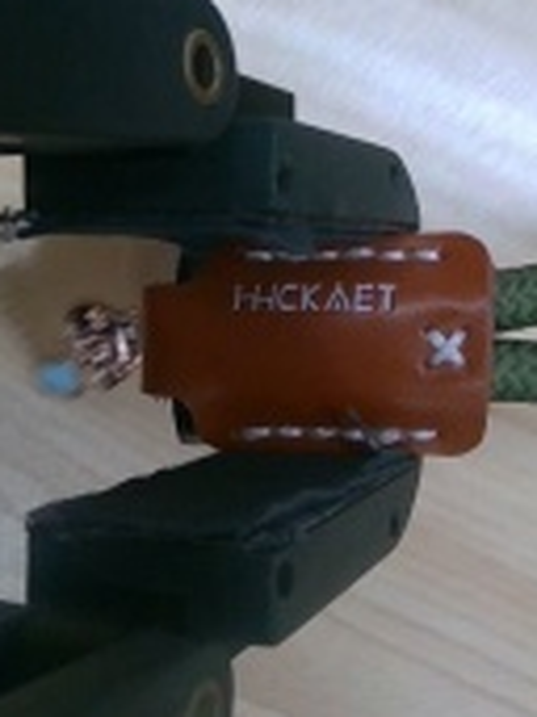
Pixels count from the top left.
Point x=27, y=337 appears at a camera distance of 168 millimetres.
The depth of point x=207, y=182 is 80 millimetres.
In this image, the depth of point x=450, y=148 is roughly 161 millimetres.
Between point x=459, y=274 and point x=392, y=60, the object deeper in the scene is point x=392, y=60.
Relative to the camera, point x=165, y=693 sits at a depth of 75 millimetres.
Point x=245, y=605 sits 80 millimetres from the camera.
